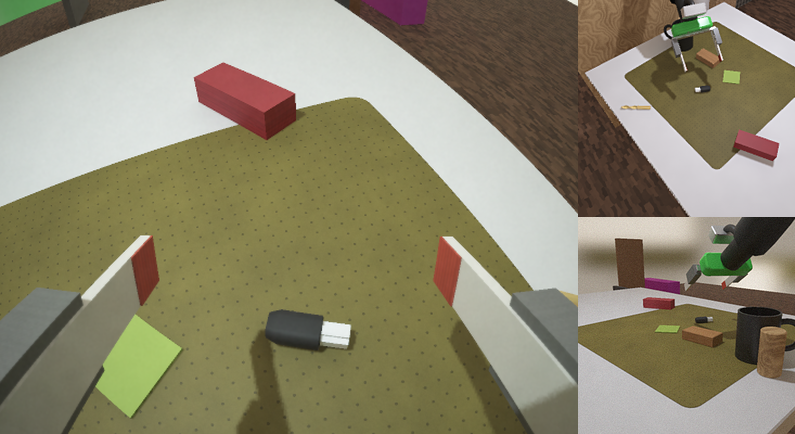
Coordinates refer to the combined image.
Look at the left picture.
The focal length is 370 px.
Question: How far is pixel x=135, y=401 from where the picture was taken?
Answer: Estimated at 17.1cm.

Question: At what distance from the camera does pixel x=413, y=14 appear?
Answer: That's 196.2cm.

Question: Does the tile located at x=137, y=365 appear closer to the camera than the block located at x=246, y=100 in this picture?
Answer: Yes

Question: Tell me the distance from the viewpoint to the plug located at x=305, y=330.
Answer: Depth: 18.4cm.

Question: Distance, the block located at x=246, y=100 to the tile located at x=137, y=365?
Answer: Roughly 21.5cm.

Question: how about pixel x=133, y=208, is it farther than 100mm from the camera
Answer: Yes

